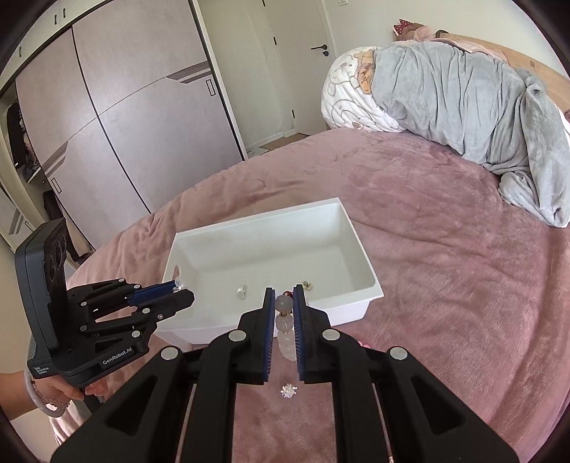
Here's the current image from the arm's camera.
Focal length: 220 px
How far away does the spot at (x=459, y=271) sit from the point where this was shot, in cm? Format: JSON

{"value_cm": 28.1}

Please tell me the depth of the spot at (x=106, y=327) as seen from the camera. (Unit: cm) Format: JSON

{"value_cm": 11.5}

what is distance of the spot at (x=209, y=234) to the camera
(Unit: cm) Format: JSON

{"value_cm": 35.4}

